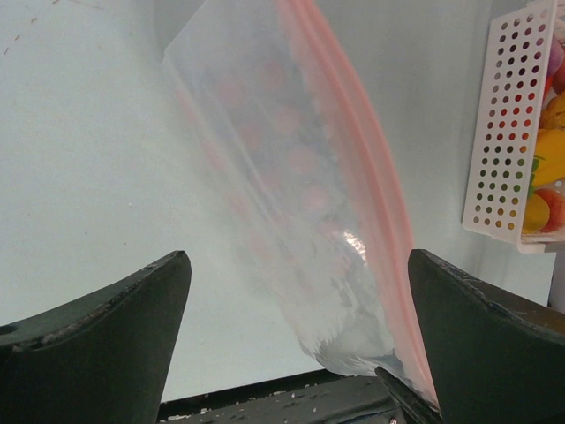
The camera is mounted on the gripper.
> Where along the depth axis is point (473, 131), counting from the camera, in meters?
0.477
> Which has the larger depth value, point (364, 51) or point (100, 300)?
point (364, 51)
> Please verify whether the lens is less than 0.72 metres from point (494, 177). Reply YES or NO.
YES
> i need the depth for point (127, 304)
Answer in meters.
0.099
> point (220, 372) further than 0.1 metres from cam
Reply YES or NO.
YES
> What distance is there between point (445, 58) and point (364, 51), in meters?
0.124
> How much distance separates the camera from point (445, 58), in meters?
0.435
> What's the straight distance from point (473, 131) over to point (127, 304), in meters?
0.492
